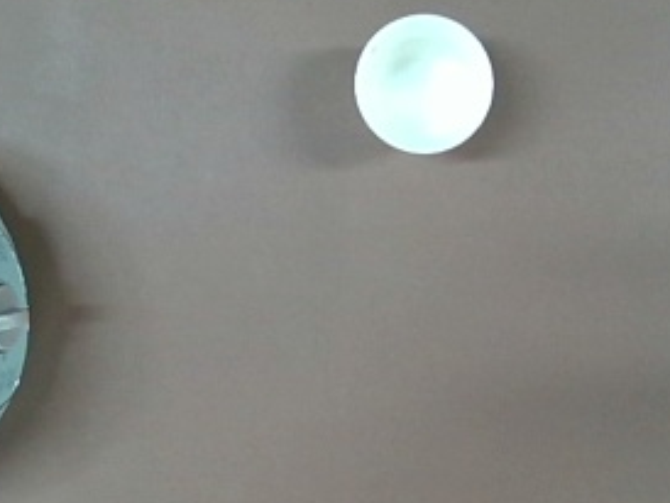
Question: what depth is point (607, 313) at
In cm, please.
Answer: 62.5

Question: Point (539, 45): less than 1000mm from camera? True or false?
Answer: true

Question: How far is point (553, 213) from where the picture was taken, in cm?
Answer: 62.3

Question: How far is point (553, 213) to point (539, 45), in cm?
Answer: 10.8

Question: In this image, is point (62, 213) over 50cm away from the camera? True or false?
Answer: true

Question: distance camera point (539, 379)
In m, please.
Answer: 0.632

